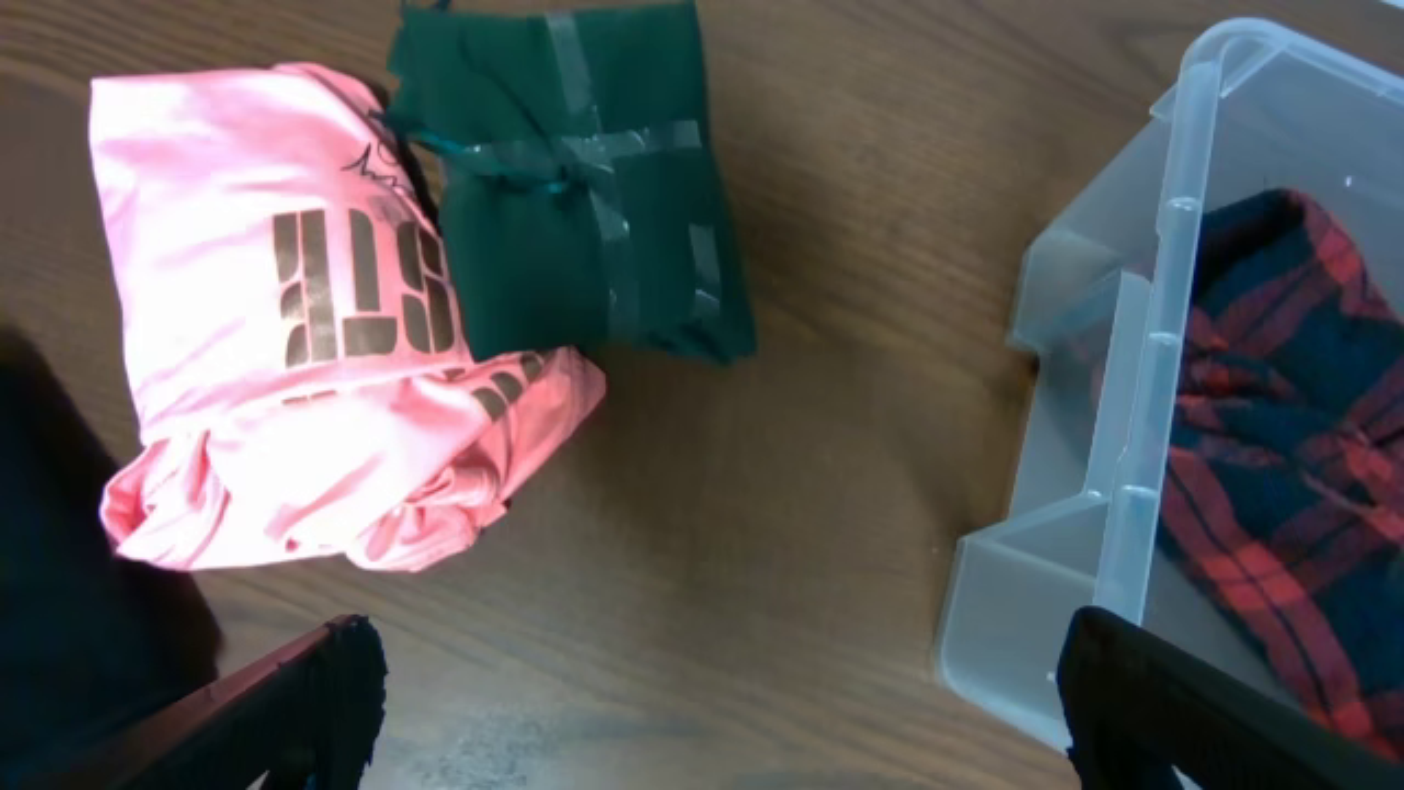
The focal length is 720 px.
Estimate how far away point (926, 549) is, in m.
0.329
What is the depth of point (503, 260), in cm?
27.4
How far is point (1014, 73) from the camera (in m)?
0.404
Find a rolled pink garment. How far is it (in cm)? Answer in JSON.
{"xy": [288, 328], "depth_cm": 26.6}
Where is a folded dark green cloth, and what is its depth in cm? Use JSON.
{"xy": [582, 187], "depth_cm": 29.3}
